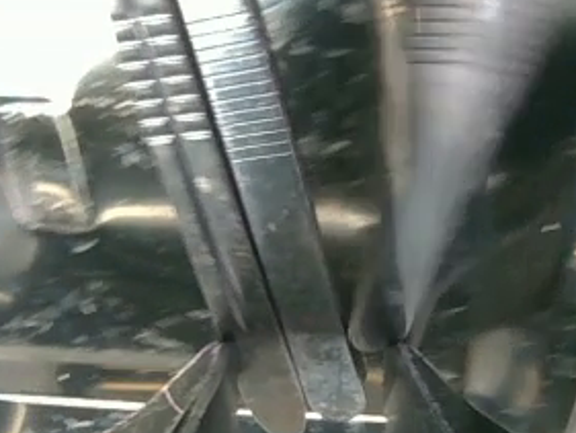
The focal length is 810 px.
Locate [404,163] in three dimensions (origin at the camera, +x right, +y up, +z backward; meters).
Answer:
(0.018, 0.008, -0.121)

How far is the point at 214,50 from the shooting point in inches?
4.49

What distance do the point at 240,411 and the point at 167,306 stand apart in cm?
2.9

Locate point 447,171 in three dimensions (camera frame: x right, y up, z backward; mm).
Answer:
(24, 7, -121)

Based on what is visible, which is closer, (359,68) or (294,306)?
(359,68)

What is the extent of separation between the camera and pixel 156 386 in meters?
0.158

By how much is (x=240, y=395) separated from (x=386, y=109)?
67mm

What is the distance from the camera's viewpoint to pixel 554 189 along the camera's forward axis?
0.395ft

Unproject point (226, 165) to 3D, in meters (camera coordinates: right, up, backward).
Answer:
(-0.009, 0.008, -0.125)

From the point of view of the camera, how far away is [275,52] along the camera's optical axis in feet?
0.374

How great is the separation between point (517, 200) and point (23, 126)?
0.077m

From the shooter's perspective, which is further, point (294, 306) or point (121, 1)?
point (294, 306)

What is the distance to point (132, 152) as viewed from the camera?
127mm

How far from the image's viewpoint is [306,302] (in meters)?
0.138

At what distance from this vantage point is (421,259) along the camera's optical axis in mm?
131

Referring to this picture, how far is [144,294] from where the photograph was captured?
14.4 centimetres

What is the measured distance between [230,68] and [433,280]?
4.8 cm

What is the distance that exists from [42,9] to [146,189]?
1.24 inches

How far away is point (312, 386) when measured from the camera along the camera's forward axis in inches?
5.97
